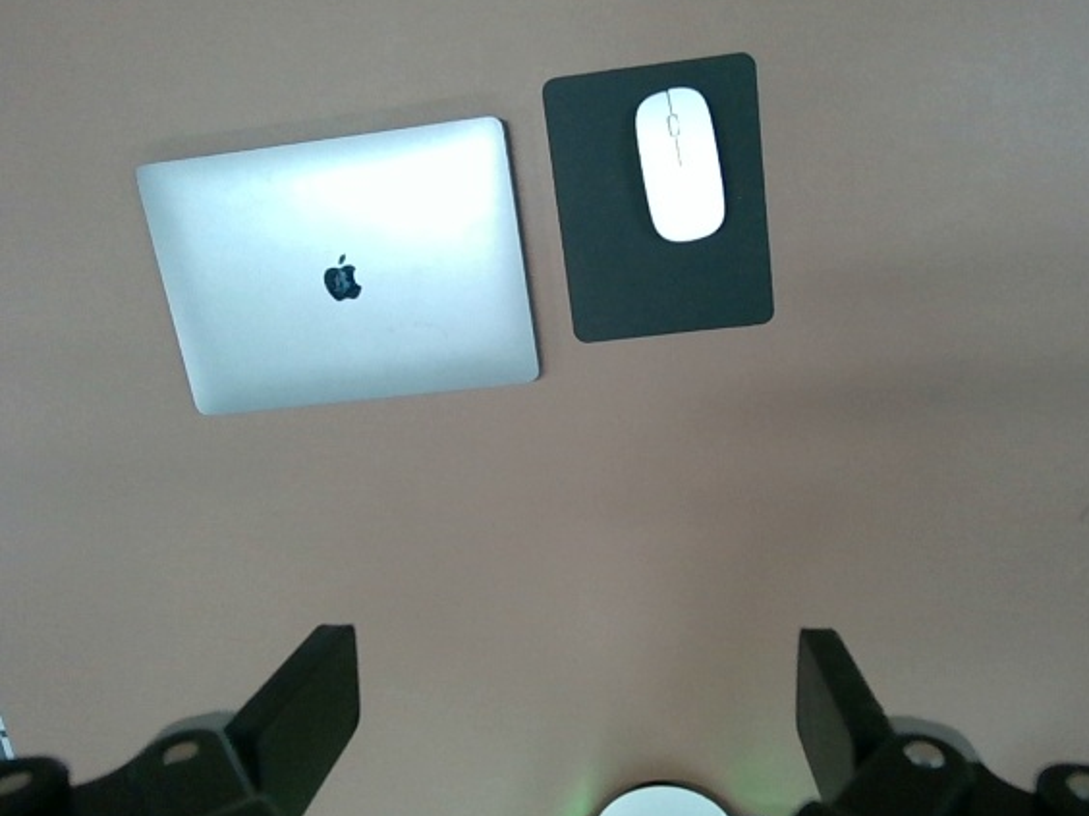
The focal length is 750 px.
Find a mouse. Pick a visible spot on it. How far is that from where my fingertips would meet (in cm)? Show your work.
Where the fingertips would meet: pixel (577, 667), depth ≈ 16.4 cm
Mouse: pixel (676, 136), depth ≈ 56.0 cm
Forward = object depth − fingertip depth = 56.0 − 16.4 = 39.6 cm
Right of the fingertips ≈ 5.0 cm
Down from the fingertips ≈ -24.9 cm
Total distance = √(forward² + right² + down²) = √(39.6² + 5.0² + (-24.9)²) = 47.0 cm
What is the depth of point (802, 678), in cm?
14.8
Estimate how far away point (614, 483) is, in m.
0.65
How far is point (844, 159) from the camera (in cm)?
57.9
